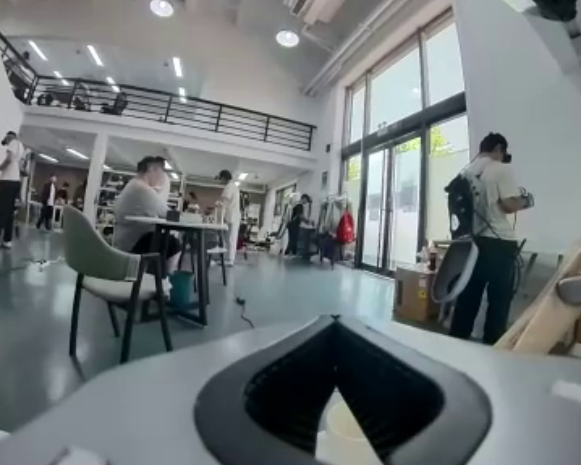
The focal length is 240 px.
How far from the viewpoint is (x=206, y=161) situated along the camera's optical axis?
6.44 m

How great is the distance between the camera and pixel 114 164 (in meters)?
6.23

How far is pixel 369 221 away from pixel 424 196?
58.70 inches

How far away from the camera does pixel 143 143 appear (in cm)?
536.2

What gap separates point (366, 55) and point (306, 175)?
3.58m

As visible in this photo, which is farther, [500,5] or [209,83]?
[209,83]

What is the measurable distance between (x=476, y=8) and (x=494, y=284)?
138.52 inches

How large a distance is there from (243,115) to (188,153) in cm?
172.9

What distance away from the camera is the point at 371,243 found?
15.002 ft

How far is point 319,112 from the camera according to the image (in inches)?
260.50

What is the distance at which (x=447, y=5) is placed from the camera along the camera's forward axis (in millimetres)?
2481

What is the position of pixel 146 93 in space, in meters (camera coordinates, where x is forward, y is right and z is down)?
(5.602, -3.995, -3.541)

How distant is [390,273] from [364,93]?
402.6 centimetres

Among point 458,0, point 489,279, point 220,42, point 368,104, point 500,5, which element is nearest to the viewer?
point 489,279

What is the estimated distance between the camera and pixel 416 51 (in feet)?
10.95

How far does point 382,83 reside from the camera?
434.3cm

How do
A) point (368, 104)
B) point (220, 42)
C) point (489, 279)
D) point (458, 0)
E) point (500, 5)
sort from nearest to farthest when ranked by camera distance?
point (489, 279), point (500, 5), point (458, 0), point (368, 104), point (220, 42)

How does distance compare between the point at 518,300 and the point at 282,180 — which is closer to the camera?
the point at 518,300

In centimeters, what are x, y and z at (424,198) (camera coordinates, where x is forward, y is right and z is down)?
(324.3, 198.4, -47.7)

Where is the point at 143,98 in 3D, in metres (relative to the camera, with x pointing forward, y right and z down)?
(5.291, -3.835, -3.209)

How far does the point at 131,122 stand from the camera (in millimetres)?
4976

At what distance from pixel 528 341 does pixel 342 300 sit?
2722mm

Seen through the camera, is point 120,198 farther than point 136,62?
No
